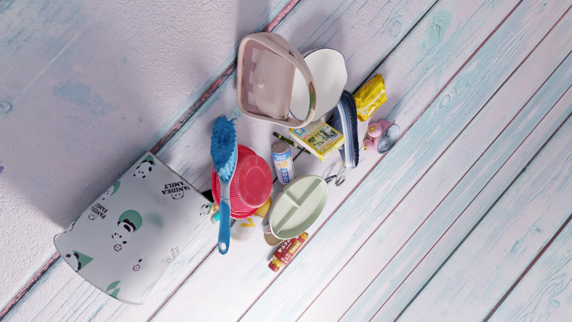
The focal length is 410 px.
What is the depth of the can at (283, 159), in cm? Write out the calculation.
Edges: (278, 140), (287, 184)
Real size parallel to the image plane ≈ 12.9 cm
Size in the image = √((287 - 278)² + (184 - 140)²) = 45 px
Distance from the camera = focal length · real size / size in the image = 410 · 12.9 / 45 = 117.5 cm
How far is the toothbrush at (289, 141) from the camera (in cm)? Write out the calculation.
Edges: (272, 132), (310, 153)
Real size parallel to the image plane ≈ 12.6 cm
Size in the image = √((310 - 272)² + (153 - 132)²) = 43 px
Distance from the camera = focal length · real size / size in the image = 410 · 12.6 / 43 = 120.1 cm
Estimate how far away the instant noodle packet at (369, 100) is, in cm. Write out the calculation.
Edges: (380, 73), (360, 121)
Real size parallel to the image plane ≈ 16.3 cm
Size in the image = √((380 - 360)² + (121 - 73)²) = 52 px
Distance from the camera = focal length · real size / size in the image = 410 · 16.3 / 52 = 128.5 cm
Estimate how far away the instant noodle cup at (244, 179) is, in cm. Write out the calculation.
Edges: (217, 205), (265, 160)
Real size parallel to the image plane ≈ 16.9 cm
Size in the image = √((265 - 217)² + (205 - 160)²) = 66 px
Distance from the camera = focal length · real size / size in the image = 410 · 16.9 / 66 = 105.0 cm
